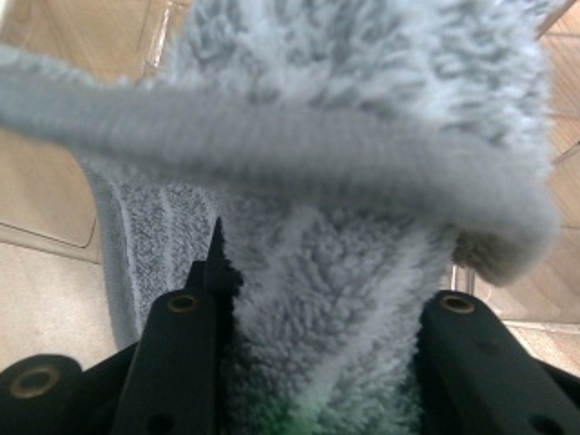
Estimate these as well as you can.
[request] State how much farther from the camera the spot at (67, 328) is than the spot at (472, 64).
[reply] 10.0 centimetres
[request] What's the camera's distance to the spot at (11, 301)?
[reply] 17.1 centimetres
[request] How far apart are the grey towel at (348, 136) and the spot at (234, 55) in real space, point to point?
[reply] 2.4 centimetres
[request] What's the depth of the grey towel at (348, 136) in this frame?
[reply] 6.5 centimetres
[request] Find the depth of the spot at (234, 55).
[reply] 6.8 centimetres
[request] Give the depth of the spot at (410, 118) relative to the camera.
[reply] 6.5 centimetres
